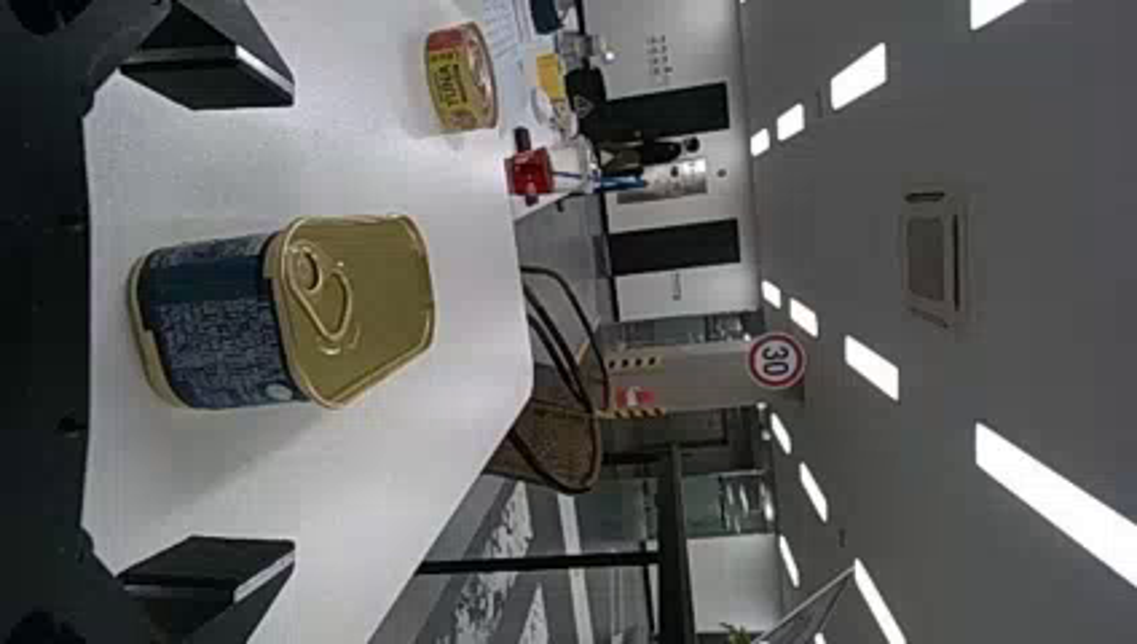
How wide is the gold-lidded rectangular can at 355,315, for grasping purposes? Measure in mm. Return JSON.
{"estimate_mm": 47}
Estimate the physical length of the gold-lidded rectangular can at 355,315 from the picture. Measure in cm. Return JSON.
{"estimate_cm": 10.9}
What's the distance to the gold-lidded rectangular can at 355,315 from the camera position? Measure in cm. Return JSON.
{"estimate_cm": 19.3}
